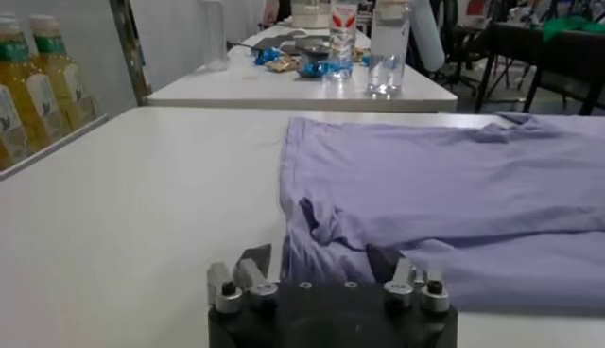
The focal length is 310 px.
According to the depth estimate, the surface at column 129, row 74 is 642 mm from the camera.
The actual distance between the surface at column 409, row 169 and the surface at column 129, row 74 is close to 602 mm.
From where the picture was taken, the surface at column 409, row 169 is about 338 mm away.
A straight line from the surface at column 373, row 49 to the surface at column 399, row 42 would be 47 mm long.
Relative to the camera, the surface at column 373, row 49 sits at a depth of 583 mm.
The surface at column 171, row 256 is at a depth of 229 mm.
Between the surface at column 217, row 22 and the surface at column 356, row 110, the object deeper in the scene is the surface at column 217, row 22.
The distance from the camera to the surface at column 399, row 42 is 559 mm.
